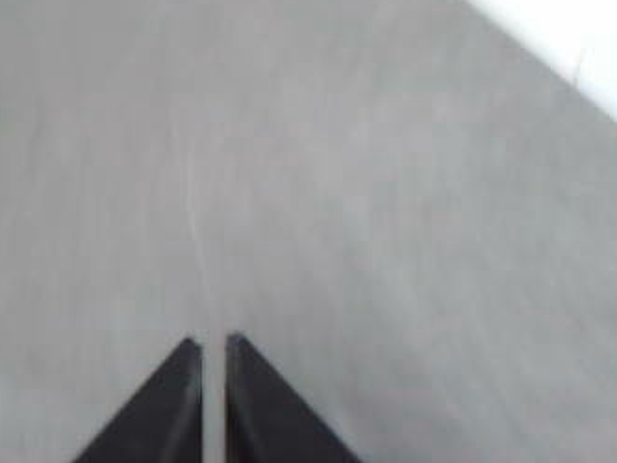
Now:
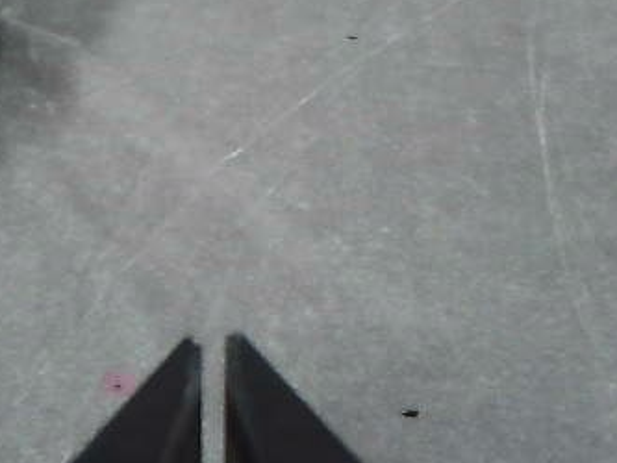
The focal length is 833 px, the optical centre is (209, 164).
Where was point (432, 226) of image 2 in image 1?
[133, 333]
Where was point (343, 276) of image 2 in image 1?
[73, 403]
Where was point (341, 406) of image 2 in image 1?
out of view
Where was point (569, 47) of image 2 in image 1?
[217, 119]
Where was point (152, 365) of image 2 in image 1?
out of view
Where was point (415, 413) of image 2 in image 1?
out of view
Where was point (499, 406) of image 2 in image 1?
out of view
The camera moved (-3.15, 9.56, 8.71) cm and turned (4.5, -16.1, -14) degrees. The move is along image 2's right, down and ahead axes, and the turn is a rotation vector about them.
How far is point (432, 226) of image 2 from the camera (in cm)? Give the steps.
Same point in image 1: (133, 333)
Lens distortion: small
Without the rotation = (133, 333) rotated by (-4.5, 16.1, 14) degrees = (319, 408)
Shift in y = 408 − 226 = 182 px
Pixels from centre = 408 − 164 = 244 px
Depth = (focal length × move down − pixels from centre × move ahead) / shift = (833 × 9.56 − 244 × 8.71) / 182 = (7963.48 − 2125.24) / 182 = 5838.24 / 182 = 32.1 cm
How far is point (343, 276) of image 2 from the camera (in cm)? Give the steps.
Same point in image 1: (73, 403)
Lens distortion: small
Without the rotation = (73, 403) rotated by (-4.5, 16.1, 14) degrees = (244, 459)
Shift in y = 459 − 276 = 183 px
Pixels from centre = 459 − 164 = 295 px
Depth = (focal length × move down − pixels from centre × move ahead) / shift = (833 × 9.56 − 295 × 8.71) / 183 = (7963.48 − 2569.45) / 183 = 5394.03 / 183 = 29.5 cm
